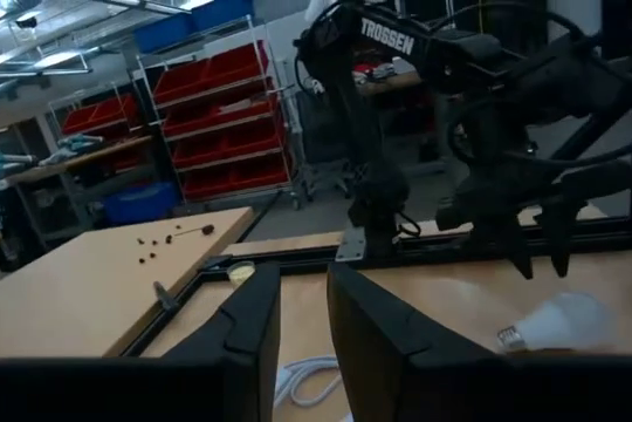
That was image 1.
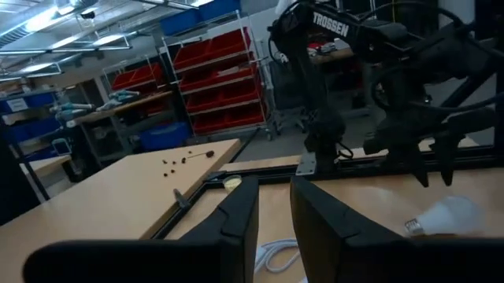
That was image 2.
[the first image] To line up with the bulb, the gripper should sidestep right.
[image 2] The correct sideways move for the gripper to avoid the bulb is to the left.
